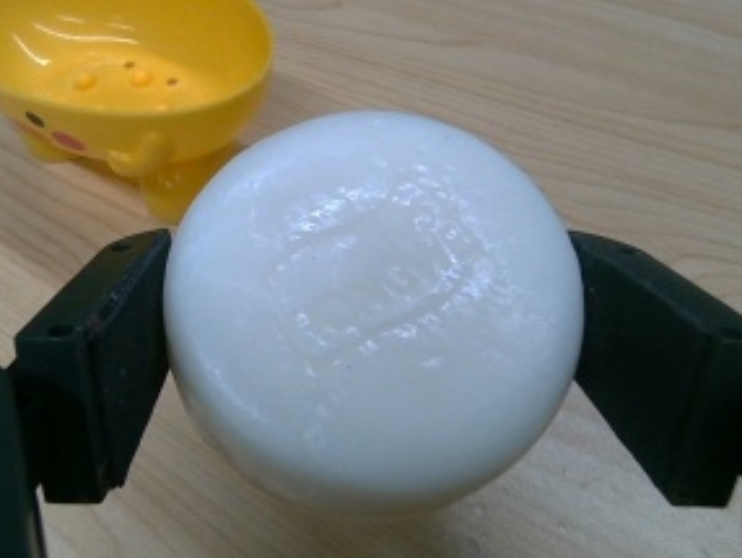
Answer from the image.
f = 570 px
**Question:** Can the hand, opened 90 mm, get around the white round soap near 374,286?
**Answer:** Yep.

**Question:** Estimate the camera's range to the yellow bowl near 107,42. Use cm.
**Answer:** 21.2 cm.

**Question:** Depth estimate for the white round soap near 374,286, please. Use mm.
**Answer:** 78 mm.

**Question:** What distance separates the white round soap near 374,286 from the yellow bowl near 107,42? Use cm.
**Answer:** 18.0 cm.

